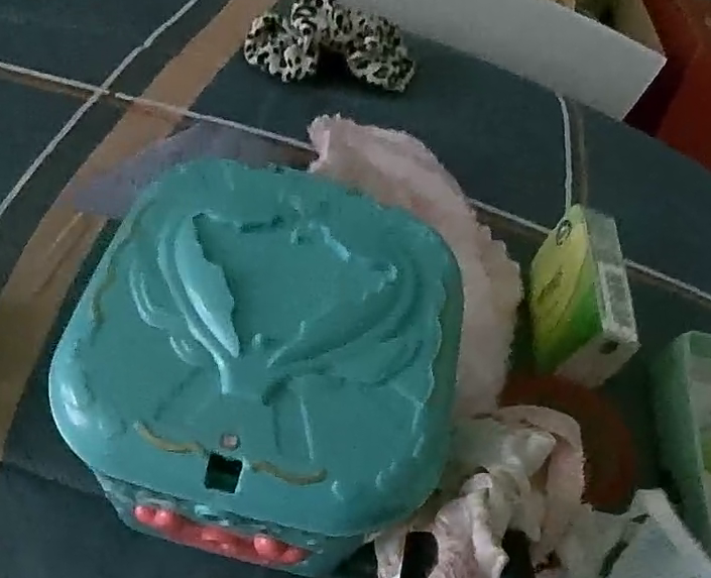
> Which one is farther, camera-wise: the point at x=342, y=353 or the point at x=657, y=276?
Probably the point at x=657, y=276.
> Taking depth into account, what's the distance between the point at x=657, y=276 and the point at x=520, y=382? Round it.
About 0.13 m apart.
> Which is more close to camera, the point at x=376, y=429 or the point at x=68, y=7?
The point at x=376, y=429.
